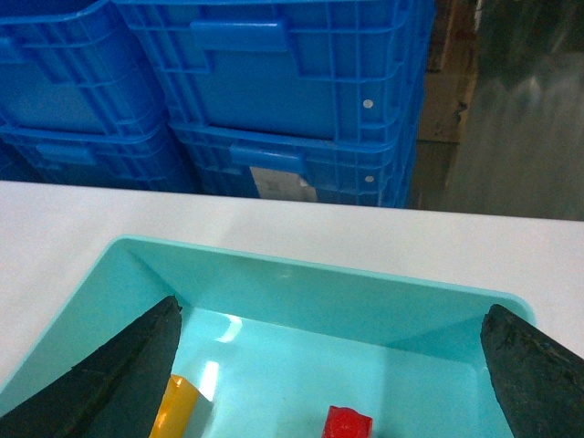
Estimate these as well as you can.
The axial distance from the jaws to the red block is 6.2 centimetres.
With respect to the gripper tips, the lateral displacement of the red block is 2.0 centimetres to the right.
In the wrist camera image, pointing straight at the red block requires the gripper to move down.
